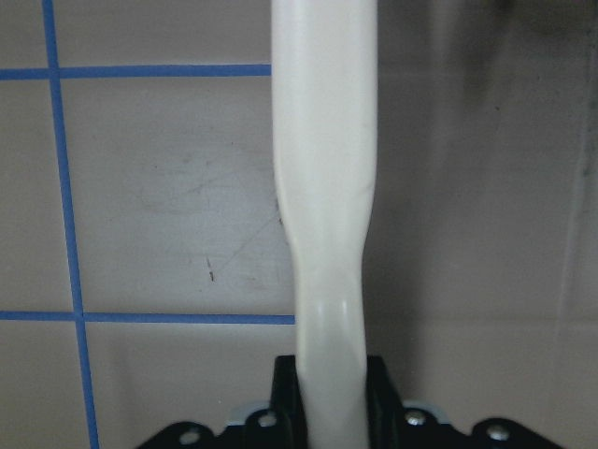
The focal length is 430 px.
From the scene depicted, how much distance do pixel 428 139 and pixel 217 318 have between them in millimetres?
268

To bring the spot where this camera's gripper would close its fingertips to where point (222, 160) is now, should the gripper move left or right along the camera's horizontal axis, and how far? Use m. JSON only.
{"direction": "left", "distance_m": 0.086}

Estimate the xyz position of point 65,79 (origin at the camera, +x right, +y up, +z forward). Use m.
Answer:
(-0.217, 0.135, 0.398)

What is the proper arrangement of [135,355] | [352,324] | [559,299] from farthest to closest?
[135,355] > [559,299] > [352,324]

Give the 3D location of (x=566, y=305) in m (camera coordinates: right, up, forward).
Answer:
(0.257, -0.076, 0.418)

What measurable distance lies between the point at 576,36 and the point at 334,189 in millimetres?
356

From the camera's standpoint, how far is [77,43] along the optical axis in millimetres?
392

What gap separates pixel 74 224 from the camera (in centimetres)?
42.5

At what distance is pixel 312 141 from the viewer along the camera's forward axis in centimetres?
14.3

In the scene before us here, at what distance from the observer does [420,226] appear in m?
0.411

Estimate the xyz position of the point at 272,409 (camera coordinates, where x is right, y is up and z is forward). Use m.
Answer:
(-0.008, -0.050, 0.118)

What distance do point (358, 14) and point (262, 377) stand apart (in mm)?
384

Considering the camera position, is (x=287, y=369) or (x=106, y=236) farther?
(x=106, y=236)

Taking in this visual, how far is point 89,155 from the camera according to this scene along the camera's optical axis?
411 mm

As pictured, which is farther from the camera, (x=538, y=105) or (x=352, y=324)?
(x=538, y=105)

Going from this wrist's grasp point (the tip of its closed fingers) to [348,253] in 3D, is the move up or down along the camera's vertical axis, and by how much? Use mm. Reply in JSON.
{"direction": "up", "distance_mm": 49}

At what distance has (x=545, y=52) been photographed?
376mm

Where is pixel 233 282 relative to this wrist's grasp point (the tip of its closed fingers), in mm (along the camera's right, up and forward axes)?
(-80, 2, 270)

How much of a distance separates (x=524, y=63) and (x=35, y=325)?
1.758ft

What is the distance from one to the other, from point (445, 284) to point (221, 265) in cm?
21.9

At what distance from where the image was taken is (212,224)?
42.0cm

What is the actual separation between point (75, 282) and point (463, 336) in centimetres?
39.3

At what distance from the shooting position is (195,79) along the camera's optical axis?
0.394m

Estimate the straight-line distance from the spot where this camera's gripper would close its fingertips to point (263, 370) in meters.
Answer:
0.306

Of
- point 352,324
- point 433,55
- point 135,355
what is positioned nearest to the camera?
point 352,324

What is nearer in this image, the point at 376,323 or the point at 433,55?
the point at 433,55

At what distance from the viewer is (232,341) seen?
443 mm
